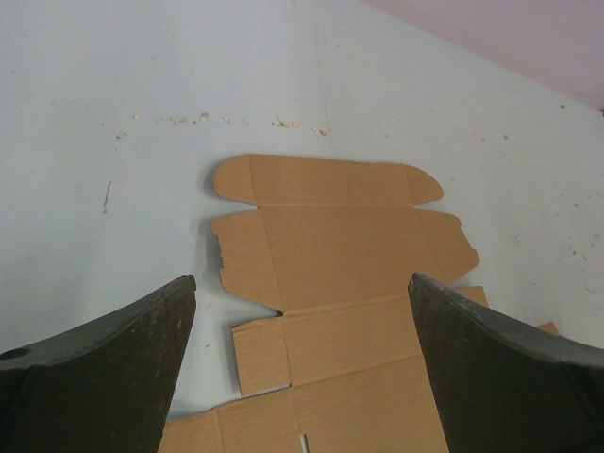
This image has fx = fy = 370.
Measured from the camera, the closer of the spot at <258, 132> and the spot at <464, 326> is the spot at <464, 326>.
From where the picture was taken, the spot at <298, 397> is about 9.3 in away.
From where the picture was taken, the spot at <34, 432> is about 2.4 in away.
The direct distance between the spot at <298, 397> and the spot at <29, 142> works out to 9.8 in.
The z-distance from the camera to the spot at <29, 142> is 9.7 in.
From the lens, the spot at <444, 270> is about 14.0 in away.
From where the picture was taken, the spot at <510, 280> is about 15.6 in away.
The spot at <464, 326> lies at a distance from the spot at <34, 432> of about 3.8 in.
